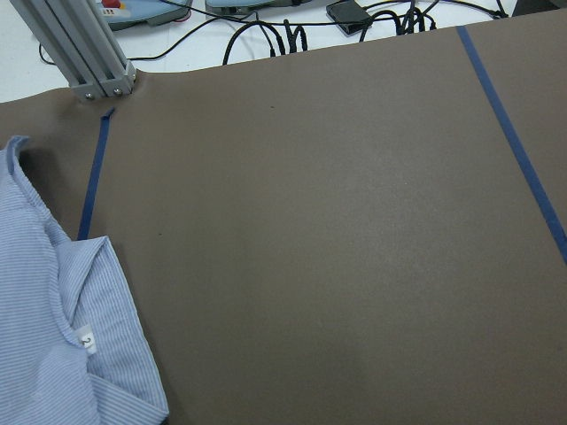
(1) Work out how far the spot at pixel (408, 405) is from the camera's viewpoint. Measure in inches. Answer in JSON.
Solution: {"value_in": 10.6}
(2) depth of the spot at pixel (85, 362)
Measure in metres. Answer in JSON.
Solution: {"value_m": 0.307}
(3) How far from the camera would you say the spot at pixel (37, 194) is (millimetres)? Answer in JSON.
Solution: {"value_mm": 397}
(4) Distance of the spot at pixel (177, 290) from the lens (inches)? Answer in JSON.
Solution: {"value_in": 13.2}
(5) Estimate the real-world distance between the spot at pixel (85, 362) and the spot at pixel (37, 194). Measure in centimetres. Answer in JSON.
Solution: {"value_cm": 18.2}
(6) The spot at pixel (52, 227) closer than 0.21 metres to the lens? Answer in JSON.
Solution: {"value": false}
